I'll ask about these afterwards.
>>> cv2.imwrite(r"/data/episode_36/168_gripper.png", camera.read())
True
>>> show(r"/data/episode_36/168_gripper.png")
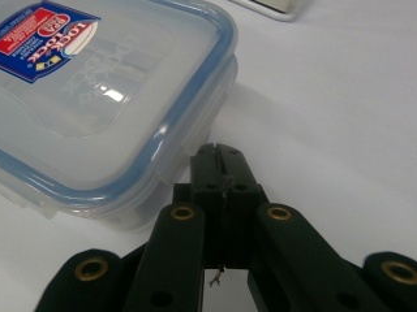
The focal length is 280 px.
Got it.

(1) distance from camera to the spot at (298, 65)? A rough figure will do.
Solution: That's 7 inches.
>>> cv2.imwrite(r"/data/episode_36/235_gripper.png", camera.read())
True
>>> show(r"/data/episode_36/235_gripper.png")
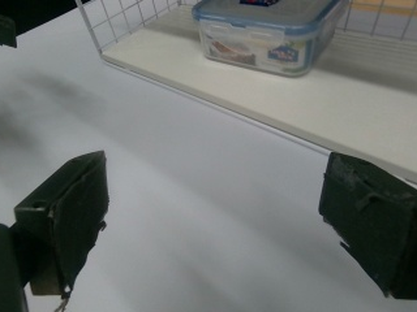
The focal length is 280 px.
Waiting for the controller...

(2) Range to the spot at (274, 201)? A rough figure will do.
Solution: Approximately 8 inches.
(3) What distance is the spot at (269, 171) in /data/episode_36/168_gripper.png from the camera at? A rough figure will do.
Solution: Maybe 6 inches.
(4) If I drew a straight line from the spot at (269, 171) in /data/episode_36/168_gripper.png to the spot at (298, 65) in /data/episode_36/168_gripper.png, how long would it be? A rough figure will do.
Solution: ~3 inches
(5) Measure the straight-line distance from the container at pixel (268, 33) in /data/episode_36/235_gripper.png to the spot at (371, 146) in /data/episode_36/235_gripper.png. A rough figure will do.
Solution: Roughly 5 inches in a straight line.
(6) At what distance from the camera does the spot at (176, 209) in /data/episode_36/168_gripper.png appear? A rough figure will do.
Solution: 3 inches from the camera.
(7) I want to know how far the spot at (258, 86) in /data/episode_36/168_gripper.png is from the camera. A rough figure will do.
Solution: About 7 inches from the camera.
